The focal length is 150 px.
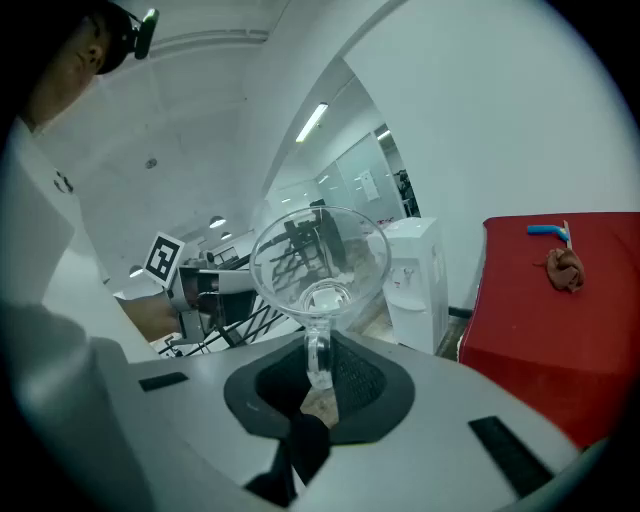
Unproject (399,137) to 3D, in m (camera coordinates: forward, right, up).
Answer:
(0.730, 0.483, 0.733)

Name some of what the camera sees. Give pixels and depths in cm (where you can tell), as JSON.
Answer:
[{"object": "cup", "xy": [318, 267]}, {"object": "dispenser", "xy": [417, 280], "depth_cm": 65.2}]

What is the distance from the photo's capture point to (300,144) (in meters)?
3.326

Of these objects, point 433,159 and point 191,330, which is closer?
point 191,330

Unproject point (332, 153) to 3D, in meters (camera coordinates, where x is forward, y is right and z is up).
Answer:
(3.329, 0.278, 2.547)

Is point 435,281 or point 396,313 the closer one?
point 435,281

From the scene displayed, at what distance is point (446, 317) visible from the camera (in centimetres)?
80.5

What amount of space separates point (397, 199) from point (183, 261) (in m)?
3.430

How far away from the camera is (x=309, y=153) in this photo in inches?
147.03

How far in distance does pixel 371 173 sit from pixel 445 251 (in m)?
2.833

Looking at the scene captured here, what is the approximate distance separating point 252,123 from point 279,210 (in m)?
2.112

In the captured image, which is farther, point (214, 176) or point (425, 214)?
point (214, 176)

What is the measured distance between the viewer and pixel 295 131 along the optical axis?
60.51 inches

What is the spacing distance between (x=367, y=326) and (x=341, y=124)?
3.803 metres

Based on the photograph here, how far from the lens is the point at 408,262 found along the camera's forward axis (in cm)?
64.2

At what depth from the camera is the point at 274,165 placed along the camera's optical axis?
7.027 feet

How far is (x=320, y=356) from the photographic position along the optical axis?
8.8cm

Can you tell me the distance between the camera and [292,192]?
13.746 feet
